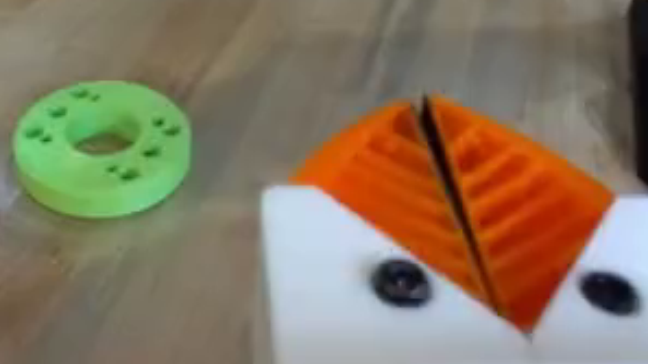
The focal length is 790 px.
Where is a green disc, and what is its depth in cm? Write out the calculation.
Location: (101, 138)
Endpoints: (14, 149), (190, 149)
Size in the image = 190 - 14 = 176 px
True size ≈ 8.6 cm
Distance from the camera = focal length × true size / size in the image = 790 × 8.6 / 176 = 38.6 cm
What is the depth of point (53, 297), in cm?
34.1
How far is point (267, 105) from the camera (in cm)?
45.6
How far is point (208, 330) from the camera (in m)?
0.332
